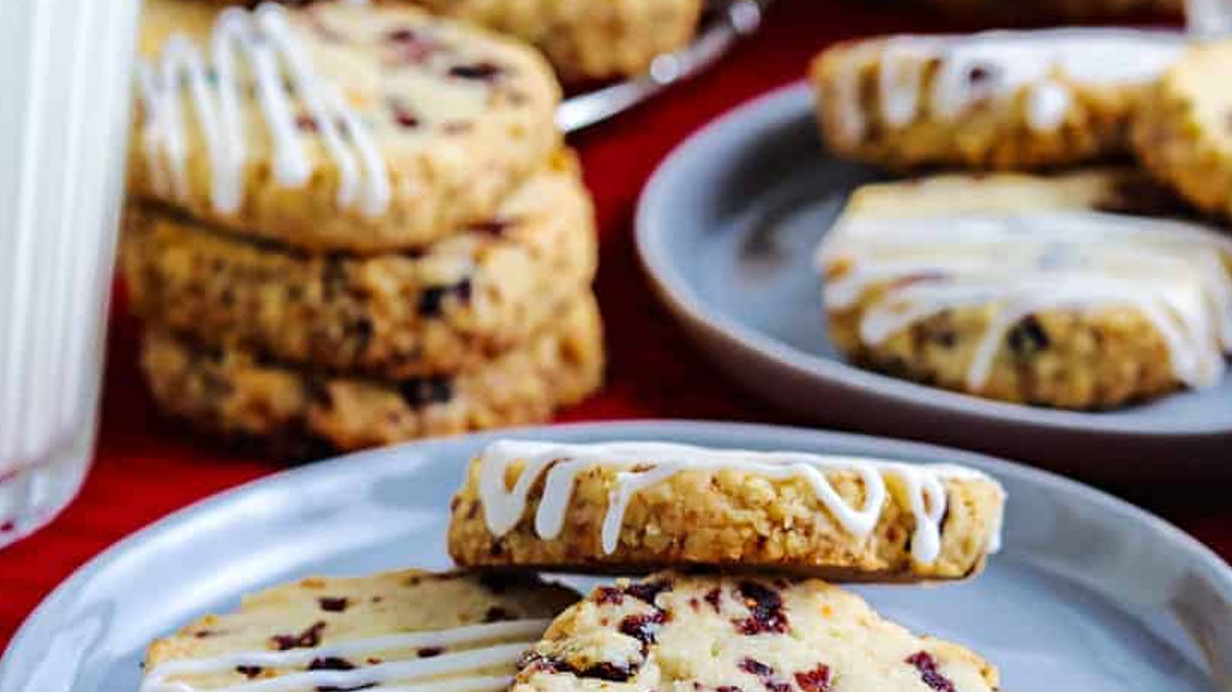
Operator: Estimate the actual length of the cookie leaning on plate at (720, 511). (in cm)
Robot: 6.0
